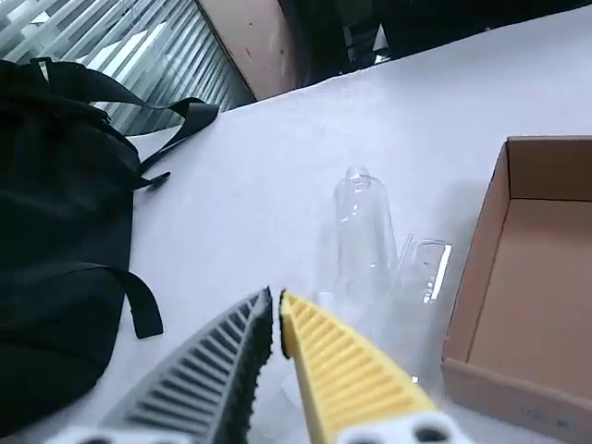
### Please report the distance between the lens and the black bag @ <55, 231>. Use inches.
Roughly 15.3 inches.

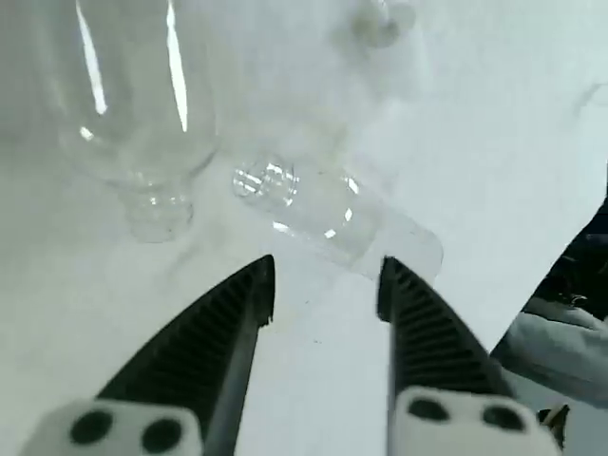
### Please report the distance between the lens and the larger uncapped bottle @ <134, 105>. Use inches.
Roughly 5.2 inches.

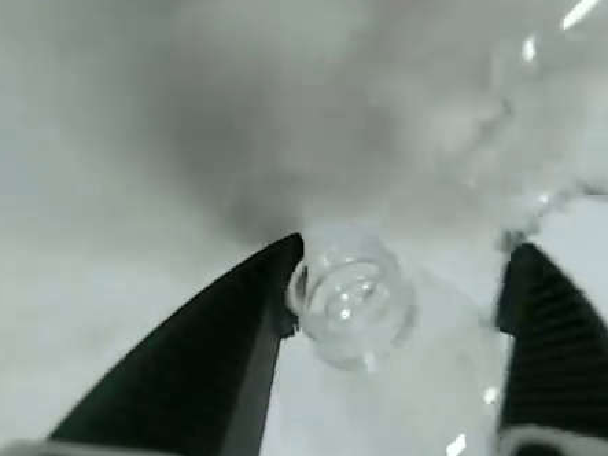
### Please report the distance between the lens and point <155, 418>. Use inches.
Roughly 3.6 inches.

